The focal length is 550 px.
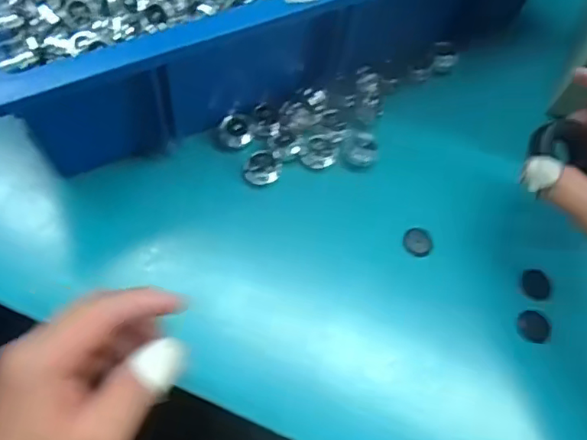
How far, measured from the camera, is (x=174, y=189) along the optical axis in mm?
402

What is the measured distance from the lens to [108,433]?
0.796 ft

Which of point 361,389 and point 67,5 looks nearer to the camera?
point 361,389

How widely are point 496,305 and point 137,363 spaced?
238 mm

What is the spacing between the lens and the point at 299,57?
1.329ft

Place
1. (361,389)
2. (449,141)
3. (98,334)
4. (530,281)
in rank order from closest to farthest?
1. (98,334)
2. (361,389)
3. (530,281)
4. (449,141)

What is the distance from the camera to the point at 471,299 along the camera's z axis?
37.2 centimetres

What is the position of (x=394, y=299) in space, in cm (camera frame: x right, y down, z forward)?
(6.7, 5.3, 37.1)

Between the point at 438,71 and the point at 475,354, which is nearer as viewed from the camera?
the point at 475,354

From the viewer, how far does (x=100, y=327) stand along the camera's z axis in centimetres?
25.0

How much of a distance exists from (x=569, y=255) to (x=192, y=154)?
0.887ft

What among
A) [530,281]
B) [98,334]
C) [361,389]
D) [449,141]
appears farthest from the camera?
[449,141]

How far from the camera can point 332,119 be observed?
0.42m

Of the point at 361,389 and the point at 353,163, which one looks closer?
the point at 361,389

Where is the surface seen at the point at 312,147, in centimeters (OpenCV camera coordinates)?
(1.4, -5.3, 40.4)

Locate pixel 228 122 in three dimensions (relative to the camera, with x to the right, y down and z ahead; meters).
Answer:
(-0.047, -0.071, 0.399)

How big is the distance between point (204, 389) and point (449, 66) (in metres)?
0.33

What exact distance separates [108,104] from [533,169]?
0.857 ft

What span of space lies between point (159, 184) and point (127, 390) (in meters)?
0.18

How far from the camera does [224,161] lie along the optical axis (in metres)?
0.40

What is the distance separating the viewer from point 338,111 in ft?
1.38

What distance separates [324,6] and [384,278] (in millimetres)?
180

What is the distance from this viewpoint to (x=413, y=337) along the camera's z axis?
1.179ft
